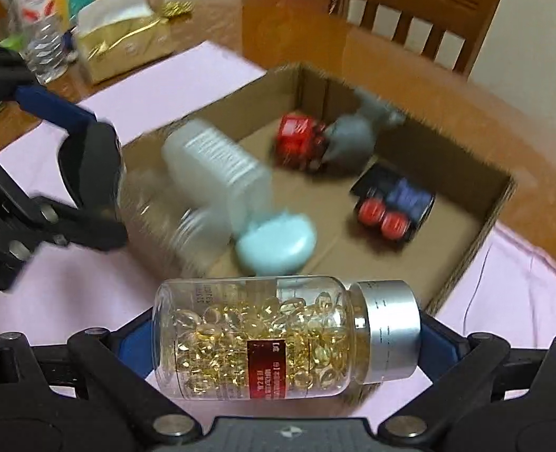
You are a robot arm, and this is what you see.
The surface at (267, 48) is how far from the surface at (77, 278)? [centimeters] 43.2 cm
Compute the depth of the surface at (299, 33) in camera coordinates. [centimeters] 59.7 cm
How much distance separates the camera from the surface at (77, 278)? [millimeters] 304 mm
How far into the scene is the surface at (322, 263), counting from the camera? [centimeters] 30.6 cm
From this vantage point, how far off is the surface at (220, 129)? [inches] 14.2 in
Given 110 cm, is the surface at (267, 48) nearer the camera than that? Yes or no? yes
